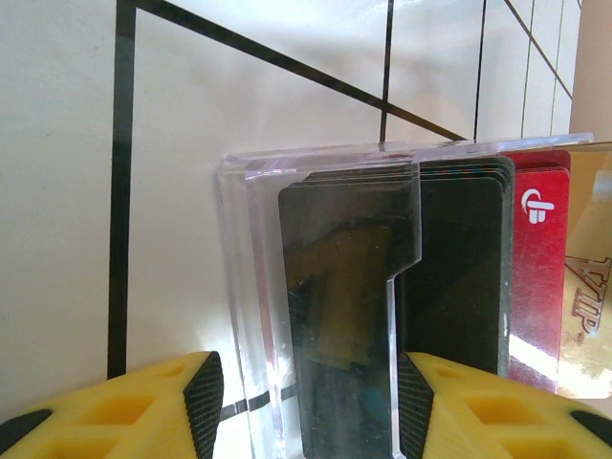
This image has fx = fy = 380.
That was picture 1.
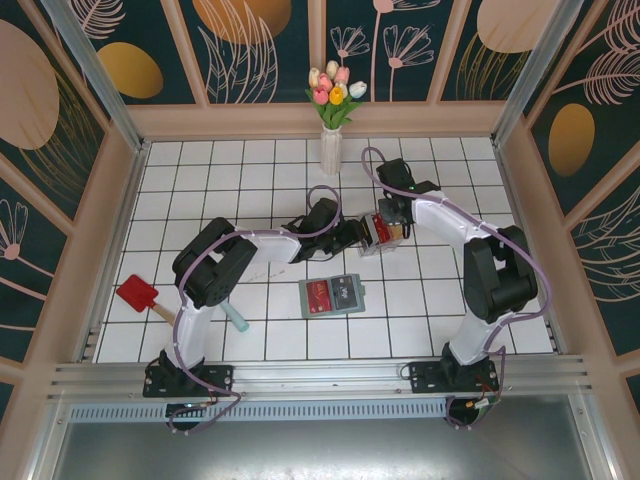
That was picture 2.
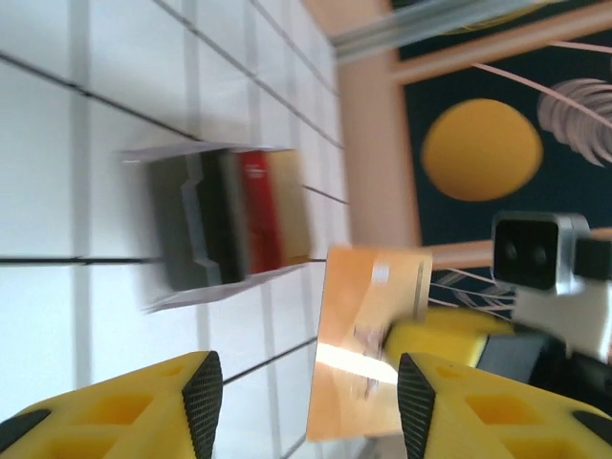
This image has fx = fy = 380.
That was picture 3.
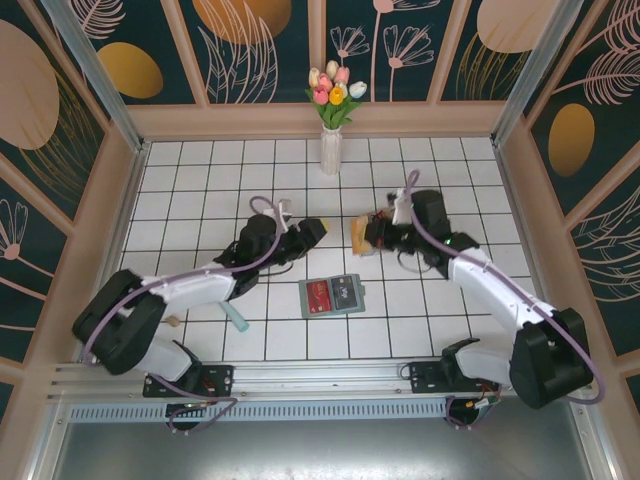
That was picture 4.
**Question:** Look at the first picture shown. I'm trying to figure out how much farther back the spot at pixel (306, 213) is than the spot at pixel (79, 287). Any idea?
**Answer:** 1.0 in

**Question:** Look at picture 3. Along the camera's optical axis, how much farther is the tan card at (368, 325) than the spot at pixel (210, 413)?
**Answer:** 3.1 in

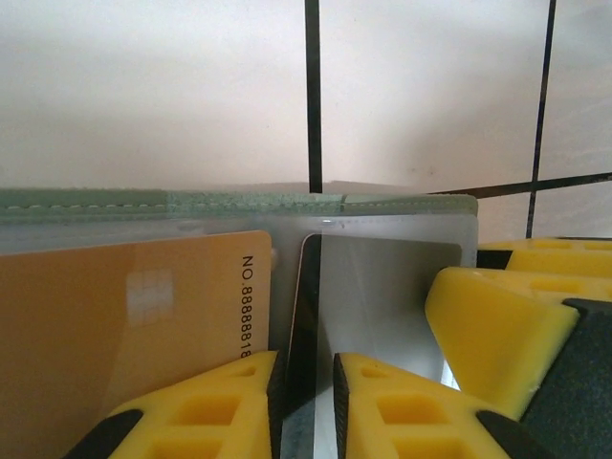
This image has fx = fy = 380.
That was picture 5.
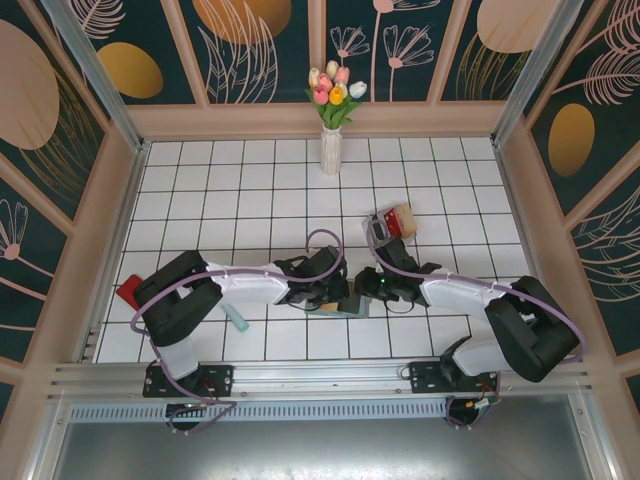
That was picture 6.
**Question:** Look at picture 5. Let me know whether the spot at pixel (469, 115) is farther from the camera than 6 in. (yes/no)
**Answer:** No

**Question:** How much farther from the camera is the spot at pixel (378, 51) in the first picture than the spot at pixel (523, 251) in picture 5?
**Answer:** 1.2 in

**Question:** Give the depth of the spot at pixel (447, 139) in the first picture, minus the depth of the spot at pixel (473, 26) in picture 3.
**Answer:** -18.7 in

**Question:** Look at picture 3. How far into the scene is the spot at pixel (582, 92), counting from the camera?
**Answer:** 23.6 in

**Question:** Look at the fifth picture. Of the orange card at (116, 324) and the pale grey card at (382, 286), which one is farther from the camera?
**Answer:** The pale grey card

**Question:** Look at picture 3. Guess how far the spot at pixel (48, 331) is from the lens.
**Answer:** 7.4 in

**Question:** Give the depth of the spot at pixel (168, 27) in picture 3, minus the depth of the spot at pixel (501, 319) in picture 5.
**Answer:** 8.5 in

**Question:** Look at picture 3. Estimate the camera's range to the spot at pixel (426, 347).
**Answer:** 6.4 in

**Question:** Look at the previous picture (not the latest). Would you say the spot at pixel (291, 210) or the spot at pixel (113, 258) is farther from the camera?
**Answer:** The spot at pixel (291, 210)

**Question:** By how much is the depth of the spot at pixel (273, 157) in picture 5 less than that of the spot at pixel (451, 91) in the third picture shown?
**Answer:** 23.1 in

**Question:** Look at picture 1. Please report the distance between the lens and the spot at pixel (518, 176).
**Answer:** 4.4 in

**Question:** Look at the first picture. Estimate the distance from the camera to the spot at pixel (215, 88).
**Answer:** 3.7 in

